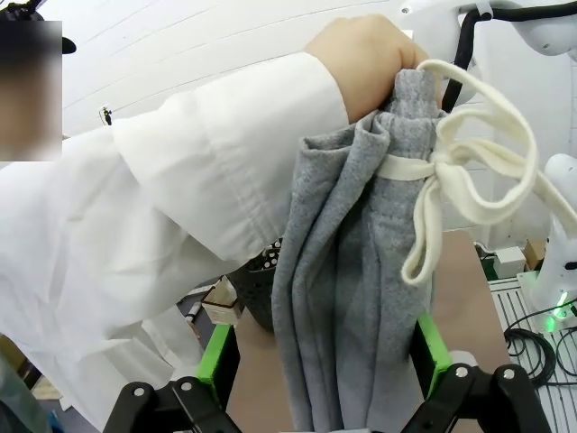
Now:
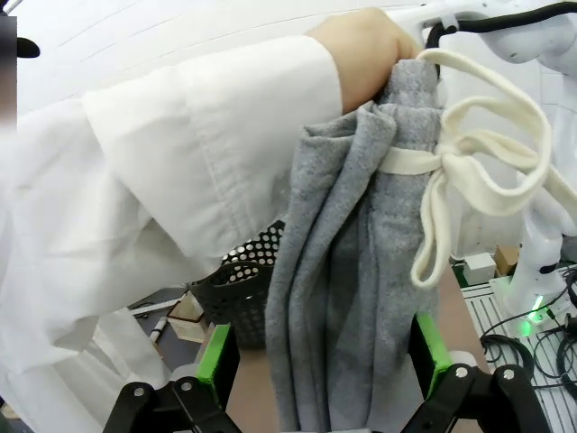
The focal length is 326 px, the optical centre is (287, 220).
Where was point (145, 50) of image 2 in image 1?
[179, 42]
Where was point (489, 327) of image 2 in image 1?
[514, 321]
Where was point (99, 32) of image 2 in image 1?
[132, 24]
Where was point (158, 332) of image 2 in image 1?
[191, 317]
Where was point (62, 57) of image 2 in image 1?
[96, 49]
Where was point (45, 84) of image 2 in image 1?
[79, 75]
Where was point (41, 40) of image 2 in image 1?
[74, 33]
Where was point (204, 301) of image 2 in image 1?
[238, 286]
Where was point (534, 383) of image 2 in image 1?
[554, 380]
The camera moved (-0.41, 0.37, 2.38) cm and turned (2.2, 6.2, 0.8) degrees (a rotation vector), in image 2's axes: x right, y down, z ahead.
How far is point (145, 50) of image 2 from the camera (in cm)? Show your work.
In image 1: (179, 42)
Lens distortion: too large to triangulate
Depth ~ 149.1 cm
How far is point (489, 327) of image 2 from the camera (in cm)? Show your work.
In image 1: (514, 321)
Lens distortion: too large to triangulate
Depth ~ 69.6 cm
